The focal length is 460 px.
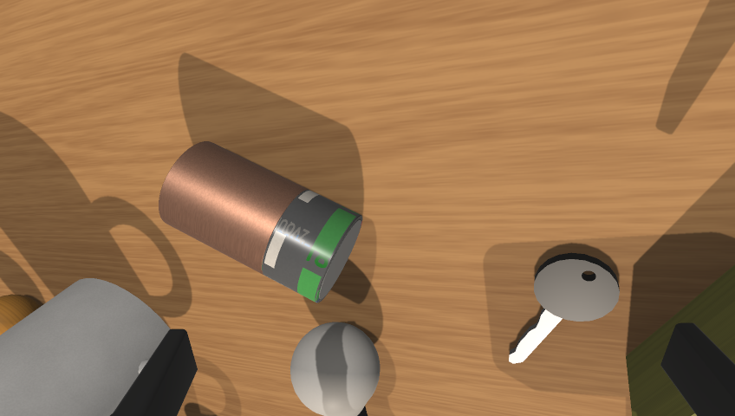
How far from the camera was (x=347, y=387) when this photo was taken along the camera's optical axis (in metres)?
0.168

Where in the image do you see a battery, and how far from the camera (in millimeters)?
[259,218], 144 millimeters

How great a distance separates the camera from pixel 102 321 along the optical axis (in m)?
0.233

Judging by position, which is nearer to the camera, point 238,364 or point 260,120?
point 260,120

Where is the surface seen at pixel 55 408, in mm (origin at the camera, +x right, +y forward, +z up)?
(-137, 202, -88)

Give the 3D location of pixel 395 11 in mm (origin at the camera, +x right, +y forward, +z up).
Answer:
(8, 126, 54)

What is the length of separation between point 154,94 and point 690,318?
7.55 inches

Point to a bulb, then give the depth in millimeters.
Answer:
(335, 370), 168 millimeters

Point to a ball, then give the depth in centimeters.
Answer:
(15, 309), 27.7 centimeters

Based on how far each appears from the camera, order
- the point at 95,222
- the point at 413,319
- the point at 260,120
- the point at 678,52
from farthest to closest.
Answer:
1. the point at 95,222
2. the point at 413,319
3. the point at 260,120
4. the point at 678,52

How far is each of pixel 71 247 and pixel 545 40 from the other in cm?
25.2

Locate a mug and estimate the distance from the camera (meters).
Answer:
[77,352], 0.218 meters

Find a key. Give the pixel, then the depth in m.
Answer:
[568,296], 0.146 m

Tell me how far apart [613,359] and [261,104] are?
0.483 ft

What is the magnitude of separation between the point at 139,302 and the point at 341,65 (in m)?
0.184

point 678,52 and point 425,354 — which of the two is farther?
point 425,354

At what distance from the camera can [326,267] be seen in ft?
0.460

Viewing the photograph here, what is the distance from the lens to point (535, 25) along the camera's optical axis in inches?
4.54

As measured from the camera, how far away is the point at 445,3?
120 millimetres

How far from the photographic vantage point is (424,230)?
0.519ft

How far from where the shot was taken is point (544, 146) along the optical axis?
12.9 cm

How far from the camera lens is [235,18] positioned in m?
0.145
